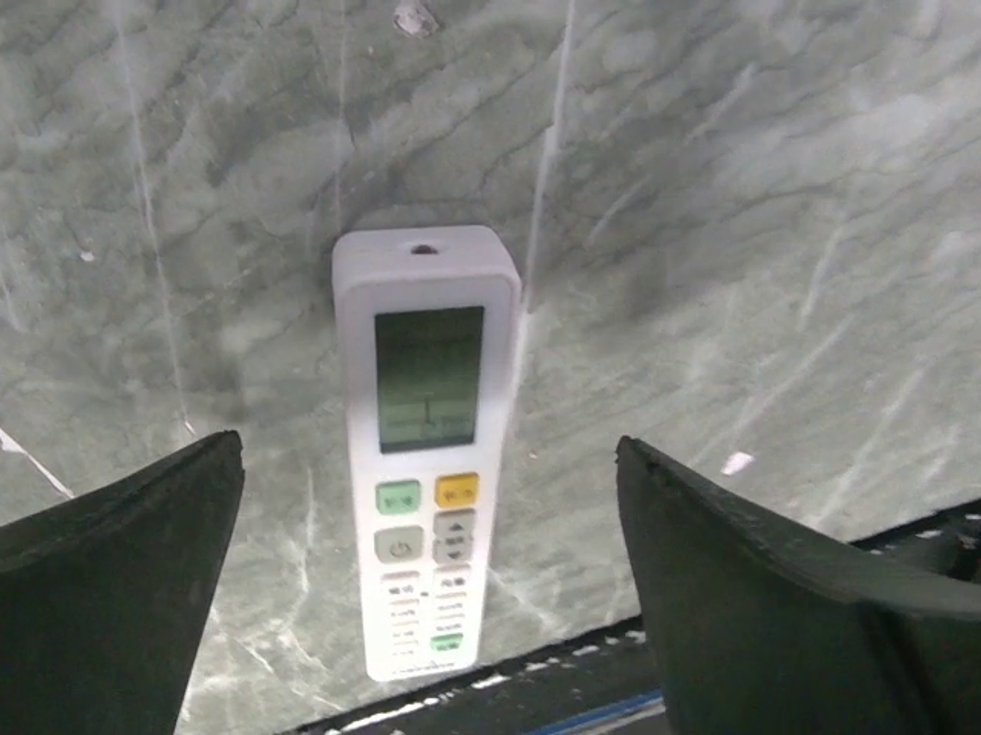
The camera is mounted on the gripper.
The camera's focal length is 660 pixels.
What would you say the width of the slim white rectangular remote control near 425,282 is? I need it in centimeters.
Around 3.3cm

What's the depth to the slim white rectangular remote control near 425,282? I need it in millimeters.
Around 122mm

